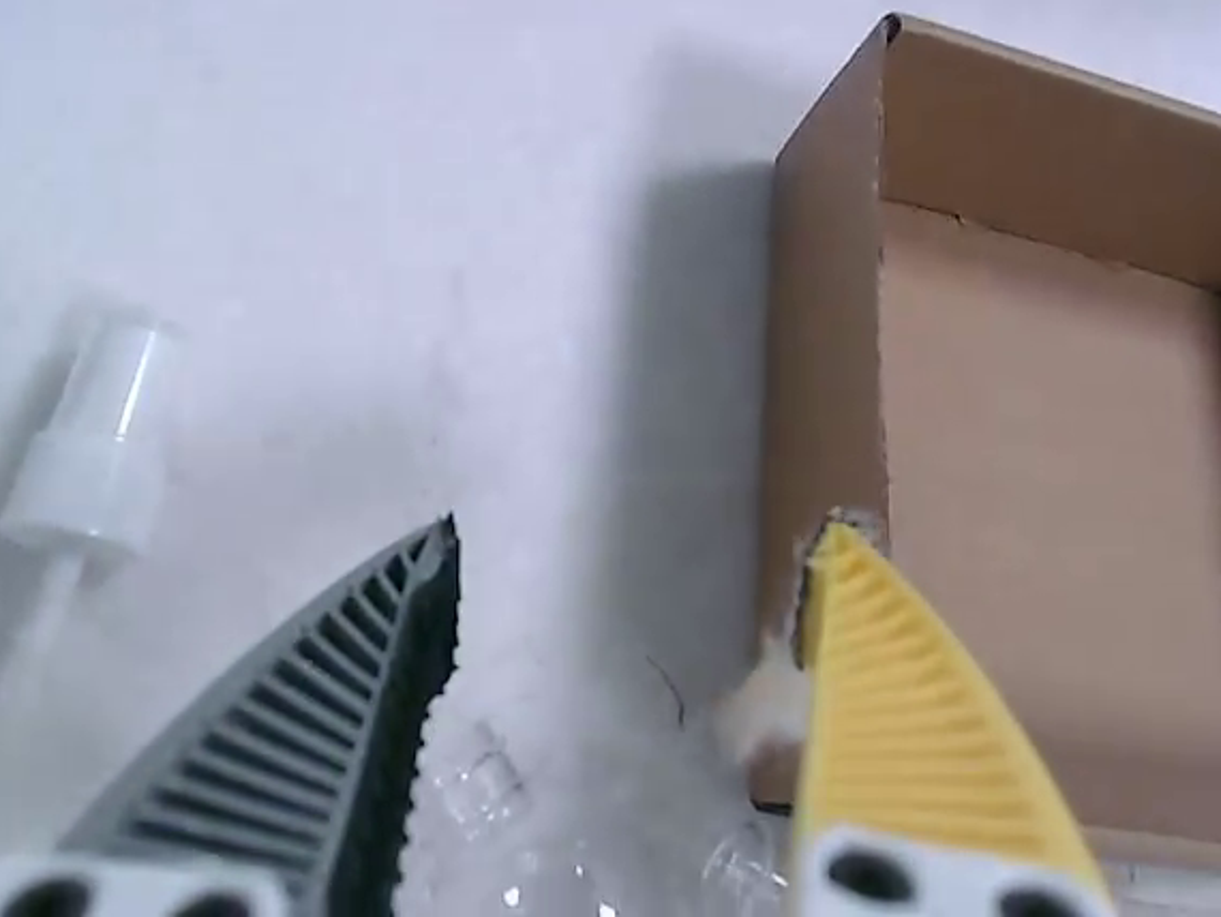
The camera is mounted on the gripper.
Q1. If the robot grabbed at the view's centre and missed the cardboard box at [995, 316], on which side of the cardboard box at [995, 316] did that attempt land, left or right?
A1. left

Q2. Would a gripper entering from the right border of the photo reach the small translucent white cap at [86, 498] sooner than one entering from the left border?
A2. no

